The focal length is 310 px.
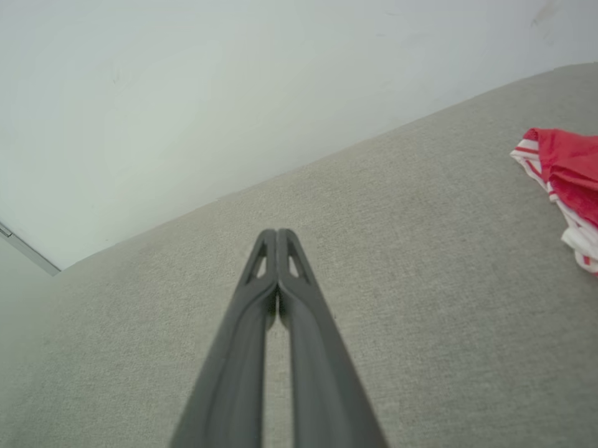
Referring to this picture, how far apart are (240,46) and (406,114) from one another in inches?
13.51

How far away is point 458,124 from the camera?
0.38 m

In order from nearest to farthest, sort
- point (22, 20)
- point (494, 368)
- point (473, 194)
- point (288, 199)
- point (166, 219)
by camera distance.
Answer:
point (494, 368) → point (473, 194) → point (288, 199) → point (22, 20) → point (166, 219)

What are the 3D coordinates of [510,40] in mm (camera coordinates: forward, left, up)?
(529, -361, 314)

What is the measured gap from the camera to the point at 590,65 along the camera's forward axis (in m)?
0.40

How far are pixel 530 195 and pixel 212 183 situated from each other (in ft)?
2.03

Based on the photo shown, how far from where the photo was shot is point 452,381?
0.601ft

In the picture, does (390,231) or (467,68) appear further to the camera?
(467,68)

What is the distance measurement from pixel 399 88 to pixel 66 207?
89.3 centimetres

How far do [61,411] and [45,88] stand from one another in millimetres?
653

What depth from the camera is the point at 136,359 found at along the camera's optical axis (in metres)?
0.29

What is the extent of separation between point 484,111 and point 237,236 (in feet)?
1.12

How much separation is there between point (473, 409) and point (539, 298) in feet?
0.27

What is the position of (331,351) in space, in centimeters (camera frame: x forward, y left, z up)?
(6.1, -0.6, -2.5)

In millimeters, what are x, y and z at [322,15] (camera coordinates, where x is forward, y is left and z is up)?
(514, -40, 357)

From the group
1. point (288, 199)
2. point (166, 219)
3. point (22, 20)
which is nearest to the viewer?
point (288, 199)

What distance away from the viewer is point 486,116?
37.0 centimetres

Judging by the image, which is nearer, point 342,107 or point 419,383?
point 419,383

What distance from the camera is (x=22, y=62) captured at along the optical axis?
56.1cm

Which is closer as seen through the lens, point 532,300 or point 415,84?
point 532,300

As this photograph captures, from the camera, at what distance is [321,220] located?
0.34m

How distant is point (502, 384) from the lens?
17.3 centimetres

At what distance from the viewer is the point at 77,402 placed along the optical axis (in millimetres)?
285
